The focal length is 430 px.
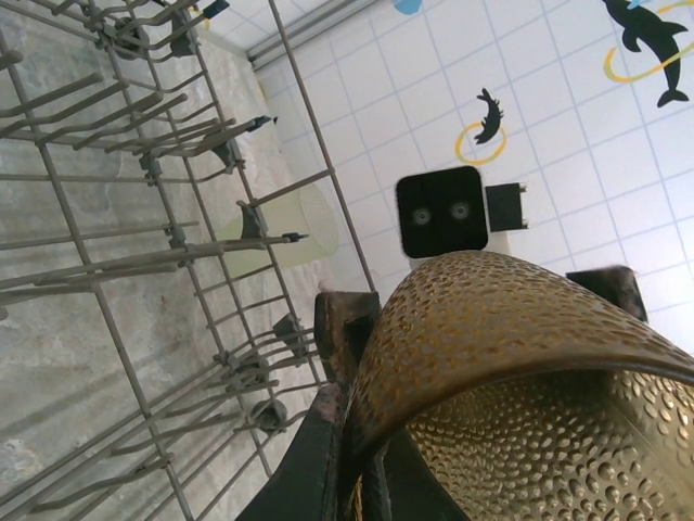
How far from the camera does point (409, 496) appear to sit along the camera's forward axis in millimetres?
54

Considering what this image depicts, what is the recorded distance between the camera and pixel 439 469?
120 mm

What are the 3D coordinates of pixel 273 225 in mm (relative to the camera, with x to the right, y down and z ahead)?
(-66, -34, 393)

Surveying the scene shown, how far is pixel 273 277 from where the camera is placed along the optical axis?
53.5 cm

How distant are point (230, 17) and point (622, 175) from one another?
0.638 metres

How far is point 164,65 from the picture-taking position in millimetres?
470

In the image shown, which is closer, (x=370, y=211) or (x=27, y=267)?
(x=27, y=267)

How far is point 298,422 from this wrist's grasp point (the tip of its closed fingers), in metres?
0.419

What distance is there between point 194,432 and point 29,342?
145 mm

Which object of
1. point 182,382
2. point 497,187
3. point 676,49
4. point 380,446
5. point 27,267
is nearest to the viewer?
point 380,446

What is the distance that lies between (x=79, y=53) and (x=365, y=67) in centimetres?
46.9

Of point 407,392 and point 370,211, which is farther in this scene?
point 370,211

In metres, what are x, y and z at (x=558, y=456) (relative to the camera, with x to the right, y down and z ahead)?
(0.057, 0.052, 0.112)

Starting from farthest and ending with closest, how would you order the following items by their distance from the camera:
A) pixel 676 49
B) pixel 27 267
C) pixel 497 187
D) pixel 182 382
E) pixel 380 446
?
pixel 676 49 → pixel 182 382 → pixel 27 267 → pixel 497 187 → pixel 380 446

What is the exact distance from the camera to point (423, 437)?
0.125 meters

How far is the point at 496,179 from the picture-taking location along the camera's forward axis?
69.6 centimetres

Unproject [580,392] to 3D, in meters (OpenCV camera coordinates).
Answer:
(0.062, 0.034, 0.111)

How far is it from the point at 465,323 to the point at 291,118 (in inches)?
29.64

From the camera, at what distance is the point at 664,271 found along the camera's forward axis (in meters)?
0.652

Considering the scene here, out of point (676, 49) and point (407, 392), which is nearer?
point (407, 392)

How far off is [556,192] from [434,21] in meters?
0.336

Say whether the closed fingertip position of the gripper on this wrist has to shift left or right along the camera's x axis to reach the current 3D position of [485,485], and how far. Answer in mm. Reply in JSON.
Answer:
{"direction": "right", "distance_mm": 37}

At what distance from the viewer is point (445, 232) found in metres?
0.204

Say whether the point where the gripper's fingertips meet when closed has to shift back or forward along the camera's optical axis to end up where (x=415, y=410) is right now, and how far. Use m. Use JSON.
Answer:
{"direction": "back", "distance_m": 0.027}

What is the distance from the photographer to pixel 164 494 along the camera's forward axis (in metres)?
0.300

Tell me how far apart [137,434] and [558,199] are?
65.6 cm

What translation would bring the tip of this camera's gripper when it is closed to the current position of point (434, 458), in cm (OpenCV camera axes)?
(2.4, 2.4, 2.7)
